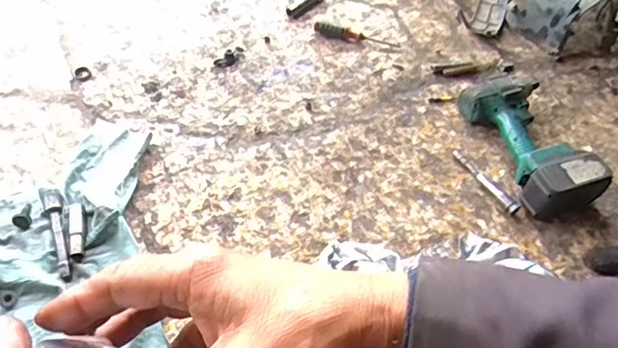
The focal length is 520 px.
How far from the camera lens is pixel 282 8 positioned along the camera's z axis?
1.018 meters

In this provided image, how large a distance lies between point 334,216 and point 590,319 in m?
0.551

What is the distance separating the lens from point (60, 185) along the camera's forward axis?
0.754 metres

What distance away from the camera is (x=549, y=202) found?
0.726 metres

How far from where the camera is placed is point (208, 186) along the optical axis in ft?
2.553

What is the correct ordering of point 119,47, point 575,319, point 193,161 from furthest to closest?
point 119,47, point 193,161, point 575,319

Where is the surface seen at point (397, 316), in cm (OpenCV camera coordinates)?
(3.8, 6.1, 22.2)

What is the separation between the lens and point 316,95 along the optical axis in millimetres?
896

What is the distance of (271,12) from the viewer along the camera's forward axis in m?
1.013

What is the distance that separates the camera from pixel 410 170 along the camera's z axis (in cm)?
81.6

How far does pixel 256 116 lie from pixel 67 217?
1.072 feet

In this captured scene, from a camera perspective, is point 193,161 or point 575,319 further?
point 193,161

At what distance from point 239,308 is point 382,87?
0.752 m

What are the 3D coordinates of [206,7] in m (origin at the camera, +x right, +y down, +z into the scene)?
(-0.200, -0.326, 1.015)

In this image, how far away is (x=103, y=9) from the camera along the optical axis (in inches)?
39.10

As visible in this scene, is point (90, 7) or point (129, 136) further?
point (90, 7)

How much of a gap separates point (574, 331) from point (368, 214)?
21.84 inches

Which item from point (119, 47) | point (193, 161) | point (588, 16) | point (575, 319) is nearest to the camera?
point (575, 319)

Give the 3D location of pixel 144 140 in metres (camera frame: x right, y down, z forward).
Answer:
(-0.255, -0.051, 0.806)

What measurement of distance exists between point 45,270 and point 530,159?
0.693 meters

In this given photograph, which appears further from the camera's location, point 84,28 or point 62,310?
point 84,28

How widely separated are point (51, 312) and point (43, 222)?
55.3 cm

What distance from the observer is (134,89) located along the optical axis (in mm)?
886
